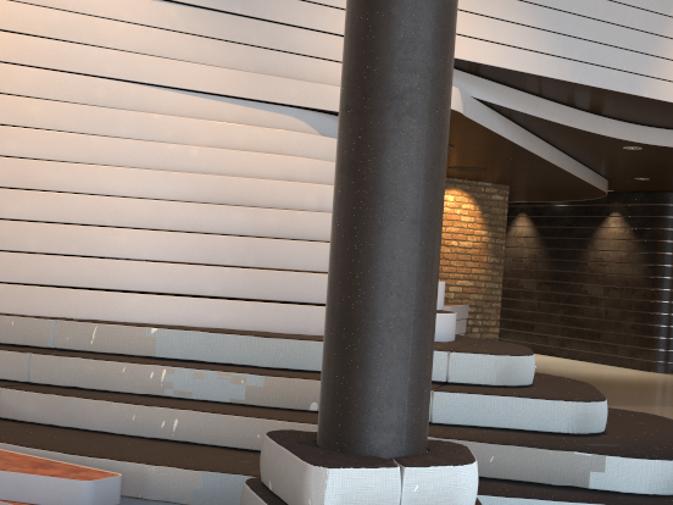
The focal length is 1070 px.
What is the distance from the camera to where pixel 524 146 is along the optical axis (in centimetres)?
1016

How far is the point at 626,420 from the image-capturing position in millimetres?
5926

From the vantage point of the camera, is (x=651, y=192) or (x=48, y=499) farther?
(x=651, y=192)

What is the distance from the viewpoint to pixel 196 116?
690 cm

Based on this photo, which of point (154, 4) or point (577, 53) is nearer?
point (154, 4)

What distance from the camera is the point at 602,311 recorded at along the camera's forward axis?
16.7 meters

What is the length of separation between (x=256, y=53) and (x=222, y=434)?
2.88 m

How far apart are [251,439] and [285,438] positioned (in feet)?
5.21

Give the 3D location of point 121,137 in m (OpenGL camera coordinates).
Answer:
(-1.29, 0.69, -6.58)

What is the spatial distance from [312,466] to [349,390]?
1.07 ft

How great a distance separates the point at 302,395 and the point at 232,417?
0.39 m

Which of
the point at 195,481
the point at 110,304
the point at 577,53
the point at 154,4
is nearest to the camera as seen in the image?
the point at 195,481

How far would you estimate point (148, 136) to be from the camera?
21.8 feet

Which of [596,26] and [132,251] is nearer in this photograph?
[132,251]

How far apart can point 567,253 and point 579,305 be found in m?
0.91

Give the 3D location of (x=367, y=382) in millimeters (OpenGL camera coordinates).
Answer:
(101, -420, -3459)

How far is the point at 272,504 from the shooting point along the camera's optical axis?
137 inches

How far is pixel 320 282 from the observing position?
6.13 m

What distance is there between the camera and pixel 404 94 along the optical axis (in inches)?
136

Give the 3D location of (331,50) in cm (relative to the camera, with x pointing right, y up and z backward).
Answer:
(-3, 138, -742)

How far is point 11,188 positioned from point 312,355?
7.11ft

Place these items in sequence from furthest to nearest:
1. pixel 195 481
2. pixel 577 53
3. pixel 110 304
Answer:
pixel 577 53
pixel 110 304
pixel 195 481

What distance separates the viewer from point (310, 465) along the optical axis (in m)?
3.26
